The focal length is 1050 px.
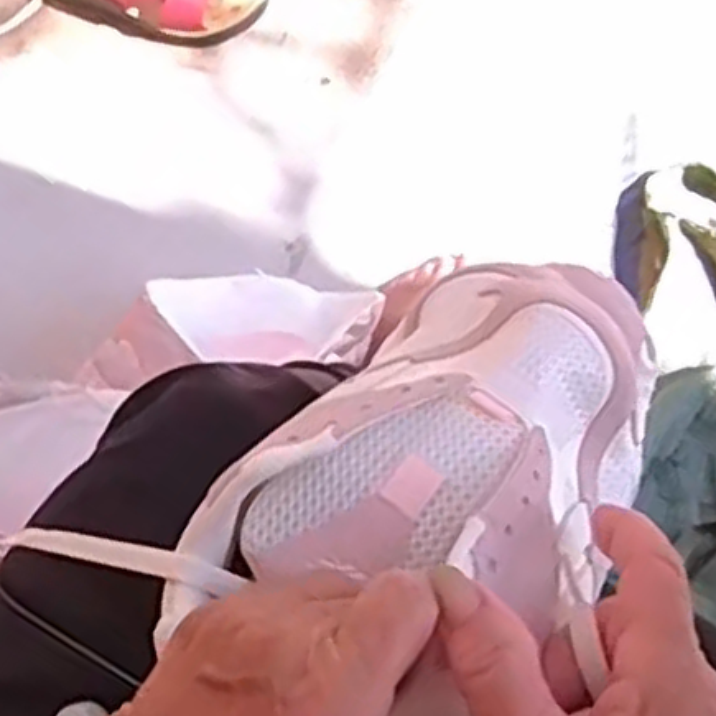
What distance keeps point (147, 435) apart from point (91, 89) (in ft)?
2.01

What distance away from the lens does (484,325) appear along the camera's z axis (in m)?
0.41

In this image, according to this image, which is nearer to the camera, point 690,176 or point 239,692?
point 239,692

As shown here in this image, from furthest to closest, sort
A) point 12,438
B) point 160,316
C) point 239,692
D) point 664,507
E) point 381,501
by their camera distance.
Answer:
point 664,507 > point 160,316 > point 12,438 > point 381,501 > point 239,692

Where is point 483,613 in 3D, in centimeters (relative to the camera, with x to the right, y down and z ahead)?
(3.4, 6.9, 28.2)

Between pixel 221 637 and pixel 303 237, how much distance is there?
2.124 ft

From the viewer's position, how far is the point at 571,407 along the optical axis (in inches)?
15.18

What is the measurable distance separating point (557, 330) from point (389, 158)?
1.875 ft

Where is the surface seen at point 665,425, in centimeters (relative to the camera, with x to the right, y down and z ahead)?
(23.4, 5.1, 79.4)

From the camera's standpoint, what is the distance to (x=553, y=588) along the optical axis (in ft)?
1.09

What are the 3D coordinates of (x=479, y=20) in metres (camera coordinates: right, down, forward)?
(0.116, -0.322, 0.993)

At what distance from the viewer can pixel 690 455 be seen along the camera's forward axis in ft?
2.66

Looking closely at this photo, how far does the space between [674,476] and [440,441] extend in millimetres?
500

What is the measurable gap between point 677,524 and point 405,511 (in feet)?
1.67

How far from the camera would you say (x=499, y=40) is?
98.8 centimetres

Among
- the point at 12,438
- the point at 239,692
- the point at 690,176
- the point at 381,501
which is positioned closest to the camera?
the point at 239,692

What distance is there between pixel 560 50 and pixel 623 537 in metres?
0.76

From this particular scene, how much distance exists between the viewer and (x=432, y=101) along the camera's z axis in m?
0.96

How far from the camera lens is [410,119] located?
954 mm

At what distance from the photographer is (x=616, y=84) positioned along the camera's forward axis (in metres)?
0.97

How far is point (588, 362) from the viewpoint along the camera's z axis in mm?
386

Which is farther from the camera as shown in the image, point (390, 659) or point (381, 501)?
point (381, 501)

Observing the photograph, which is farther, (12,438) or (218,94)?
(218,94)
